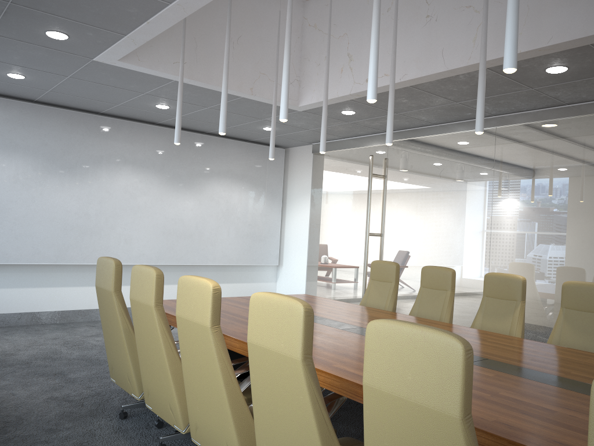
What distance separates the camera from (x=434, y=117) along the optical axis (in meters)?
7.59

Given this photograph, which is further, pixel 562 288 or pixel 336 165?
pixel 336 165

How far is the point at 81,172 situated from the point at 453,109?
5.85m

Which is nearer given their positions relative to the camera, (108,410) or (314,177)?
(108,410)

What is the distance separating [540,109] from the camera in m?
6.77

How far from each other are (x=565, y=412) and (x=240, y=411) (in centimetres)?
171

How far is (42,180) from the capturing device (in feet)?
26.3

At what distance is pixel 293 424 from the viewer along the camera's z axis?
2.41m

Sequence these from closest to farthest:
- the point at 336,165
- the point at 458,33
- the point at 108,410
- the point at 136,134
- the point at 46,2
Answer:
the point at 46,2 → the point at 108,410 → the point at 458,33 → the point at 136,134 → the point at 336,165

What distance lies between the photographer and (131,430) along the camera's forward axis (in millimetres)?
4243

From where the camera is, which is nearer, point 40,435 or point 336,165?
point 40,435

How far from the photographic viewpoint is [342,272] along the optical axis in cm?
956

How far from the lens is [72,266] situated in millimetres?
8519

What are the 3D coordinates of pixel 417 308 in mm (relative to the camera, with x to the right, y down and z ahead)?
(1388, 980, 5933)

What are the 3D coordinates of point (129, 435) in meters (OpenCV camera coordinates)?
(-1.34, 1.70, 4.12)

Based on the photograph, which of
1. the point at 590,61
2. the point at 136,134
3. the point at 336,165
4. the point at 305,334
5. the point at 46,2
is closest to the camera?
the point at 305,334

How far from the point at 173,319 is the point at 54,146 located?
192 inches

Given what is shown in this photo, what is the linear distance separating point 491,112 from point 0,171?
7163 mm

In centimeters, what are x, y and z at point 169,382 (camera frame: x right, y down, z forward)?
(-88, 110, 355)

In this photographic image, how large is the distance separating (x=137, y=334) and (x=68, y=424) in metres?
1.17

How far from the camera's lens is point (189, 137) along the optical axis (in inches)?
377

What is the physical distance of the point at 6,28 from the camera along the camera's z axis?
497cm

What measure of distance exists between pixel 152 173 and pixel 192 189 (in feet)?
2.70
